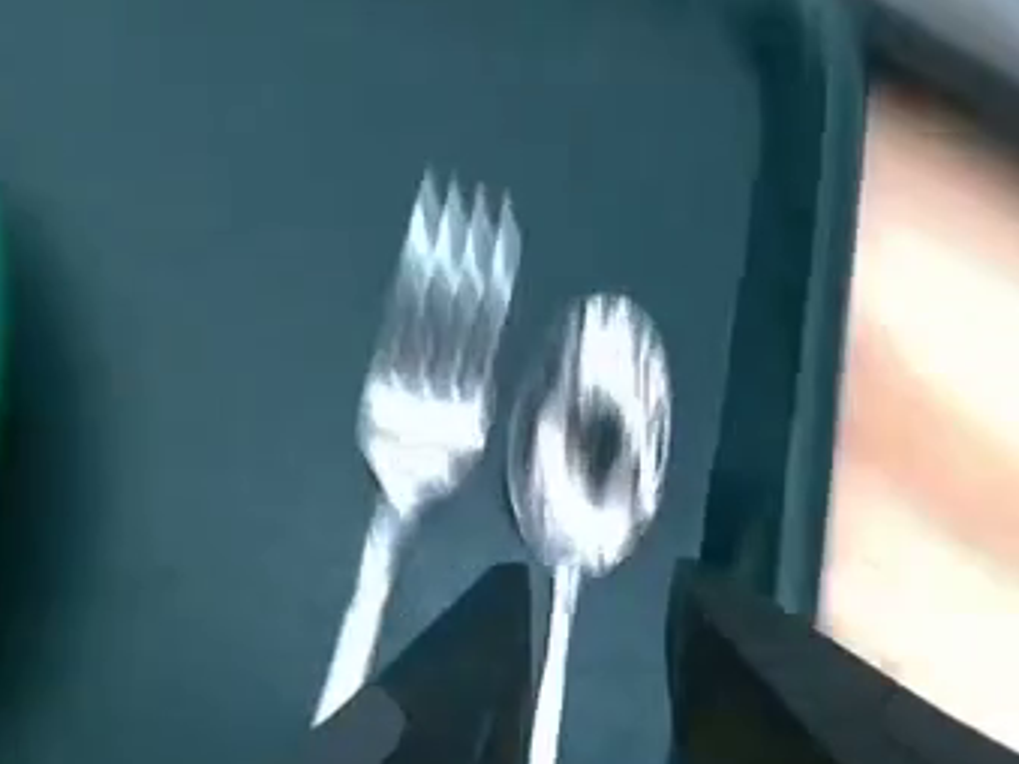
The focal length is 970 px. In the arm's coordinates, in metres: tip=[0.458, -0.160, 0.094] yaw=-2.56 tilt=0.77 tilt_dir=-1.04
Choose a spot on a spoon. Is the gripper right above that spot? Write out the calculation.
Spoon: at (593, 407)
Spot straight below the gripper: (530, 720)
Gap right in the picture ~ 0.015 m
Gap up in the picture ~ 0.072 m
Picture right, in the arm's axes = (cos(yaw), sin(yaw)) = (cos(-2.56), sin(-2.56)) = (-0.836, -0.549)
Picture up, in the arm's axes = (-sin(yaw), cos(yaw)) = (0.549, -0.836)
Move = gap right * picture right + gap up * picture up = 0.015 * (-0.836, -0.549) + 0.072 * (0.549, -0.836) = (0.027, -0.068) m
New position = tip + move = (0.458, -0.160) + (0.027, -0.068) = (0.485, -0.228) m
Distance to move = sqrt(0.027**2 + (-0.068)**2) = 0.073 m
Lined up (within 0.02 m)? 0.073 >= 0.02, so no
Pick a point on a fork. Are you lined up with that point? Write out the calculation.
Fork: at (425, 386)
Spot straight below the gripper: (530, 720)
Gap right in the picture ~ -0.024 m
Gap up in the picture ~ 0.078 m
Picture right, in the arm's axes = (cos(yaw), sin(yaw)) = (cos(-2.56), sin(-2.56)) = (-0.836, -0.549)
Picture up, in the arm's axes = (-sin(yaw), cos(yaw)) = (0.549, -0.836)
Move = gap right * picture right + gap up * picture up = -0.024 * (-0.836, -0.549) + 0.078 * (0.549, -0.836) = (0.063, -0.052) m
New position = tip + move = (0.458, -0.160) + (0.063, -0.052) = (0.521, -0.212) m
Distance to move = sqrt(0.063**2 + (-0.052)**2) = 0.082 m
Lined up (within 0.02 m)? 0.082 >= 0.02, so no
